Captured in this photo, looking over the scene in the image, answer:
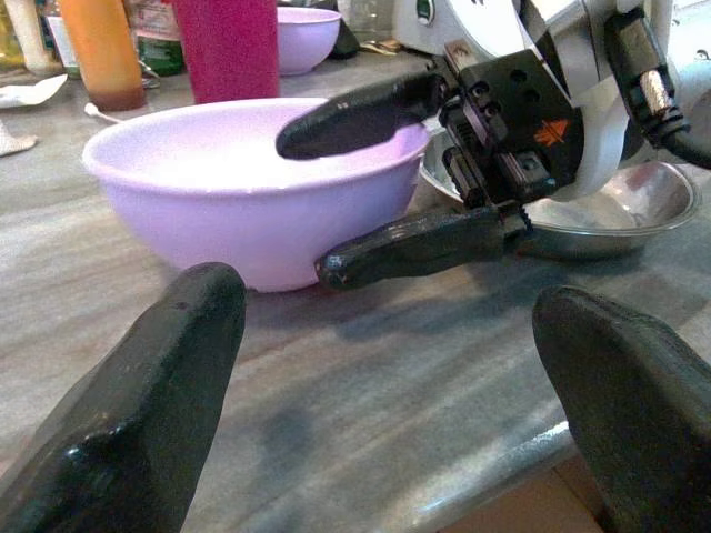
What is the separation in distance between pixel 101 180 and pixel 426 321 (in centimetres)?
13.5

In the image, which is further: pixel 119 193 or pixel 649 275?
pixel 649 275

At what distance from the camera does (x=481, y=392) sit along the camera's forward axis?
0.16m

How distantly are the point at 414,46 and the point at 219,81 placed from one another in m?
0.36

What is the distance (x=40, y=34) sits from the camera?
0.49 metres

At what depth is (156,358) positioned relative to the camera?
0.06 metres

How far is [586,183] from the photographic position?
164mm

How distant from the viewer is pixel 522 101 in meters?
0.15

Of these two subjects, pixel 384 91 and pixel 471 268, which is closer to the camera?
pixel 384 91

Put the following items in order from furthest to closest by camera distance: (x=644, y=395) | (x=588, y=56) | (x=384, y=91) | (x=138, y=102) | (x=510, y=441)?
(x=138, y=102), (x=384, y=91), (x=510, y=441), (x=588, y=56), (x=644, y=395)

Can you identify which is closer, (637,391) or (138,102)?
(637,391)

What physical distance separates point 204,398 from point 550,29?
0.403 feet

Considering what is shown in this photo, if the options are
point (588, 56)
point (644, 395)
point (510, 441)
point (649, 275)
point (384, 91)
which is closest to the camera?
point (644, 395)

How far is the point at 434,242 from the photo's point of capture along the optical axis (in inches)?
5.95

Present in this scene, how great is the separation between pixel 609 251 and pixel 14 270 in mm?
288

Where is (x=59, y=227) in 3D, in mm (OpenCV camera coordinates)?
(-168, -23, 250)

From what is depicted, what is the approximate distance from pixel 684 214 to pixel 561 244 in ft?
0.20

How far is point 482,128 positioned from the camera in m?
0.16

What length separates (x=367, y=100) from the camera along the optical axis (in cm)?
17.8

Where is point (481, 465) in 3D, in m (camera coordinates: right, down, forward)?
(0.038, 0.063, 0.142)

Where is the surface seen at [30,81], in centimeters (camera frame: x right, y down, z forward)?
(-36.4, -20.5, 49.1)

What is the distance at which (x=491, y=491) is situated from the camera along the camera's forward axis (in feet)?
0.46
